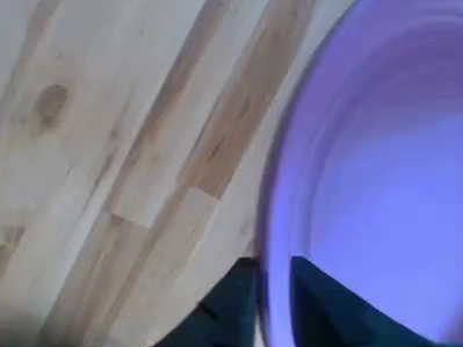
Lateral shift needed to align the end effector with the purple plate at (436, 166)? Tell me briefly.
Approximately 7.4 cm to the right.
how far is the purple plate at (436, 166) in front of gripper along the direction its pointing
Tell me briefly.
6.1 cm or so.
